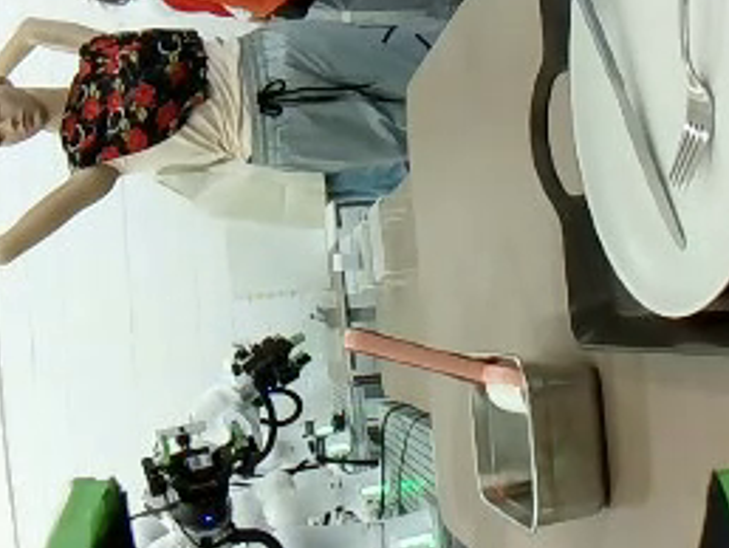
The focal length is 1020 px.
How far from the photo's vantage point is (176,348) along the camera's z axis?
14.348ft

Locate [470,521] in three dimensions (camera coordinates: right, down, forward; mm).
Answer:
(121, 288, 1168)

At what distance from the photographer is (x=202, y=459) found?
1350 millimetres

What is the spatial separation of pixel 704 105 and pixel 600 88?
128mm

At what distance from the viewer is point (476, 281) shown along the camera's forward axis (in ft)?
3.48

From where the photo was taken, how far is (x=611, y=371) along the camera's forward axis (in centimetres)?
67.8

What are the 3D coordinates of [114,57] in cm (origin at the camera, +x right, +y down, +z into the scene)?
(-50.9, -43.1, 200.1)

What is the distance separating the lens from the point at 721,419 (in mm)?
518

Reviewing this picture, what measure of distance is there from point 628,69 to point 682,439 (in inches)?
8.54

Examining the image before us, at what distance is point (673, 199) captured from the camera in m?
0.53

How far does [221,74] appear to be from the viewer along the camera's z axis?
6.805 feet

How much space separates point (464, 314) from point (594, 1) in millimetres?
554

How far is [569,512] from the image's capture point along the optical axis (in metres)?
0.68

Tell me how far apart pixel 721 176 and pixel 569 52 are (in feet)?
0.75

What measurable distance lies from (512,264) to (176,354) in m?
3.61

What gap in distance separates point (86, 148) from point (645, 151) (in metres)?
1.66

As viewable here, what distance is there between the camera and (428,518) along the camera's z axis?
231.6 centimetres

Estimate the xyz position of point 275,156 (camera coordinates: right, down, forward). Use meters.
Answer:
(-0.178, -0.232, 2.029)
